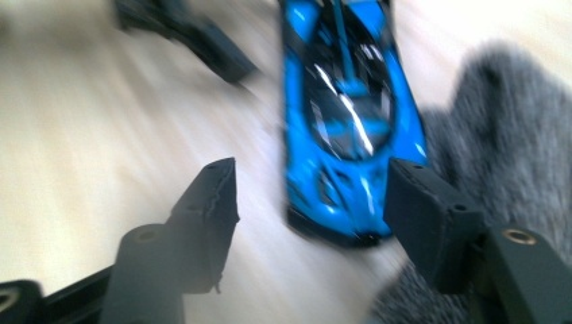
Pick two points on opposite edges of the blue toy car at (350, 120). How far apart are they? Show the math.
Physical size ≈ 6.0 cm
Edge pixels: (284, 122), (418, 118)
Size in the image = √((418 − 284)² + (122 − 118)²) = 134 px
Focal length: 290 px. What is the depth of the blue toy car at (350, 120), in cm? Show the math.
Distance = focal length × physical size ÷ size in the image = 290 × 6.0 ÷ 134 = 13.0 cm
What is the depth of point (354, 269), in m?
0.13
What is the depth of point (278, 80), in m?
0.18
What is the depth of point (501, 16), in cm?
19.8
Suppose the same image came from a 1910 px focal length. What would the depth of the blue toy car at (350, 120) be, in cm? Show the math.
Distance = focal length × physical size ÷ size in the image = 1910 × 6.0 ÷ 134 = 85.5 cm
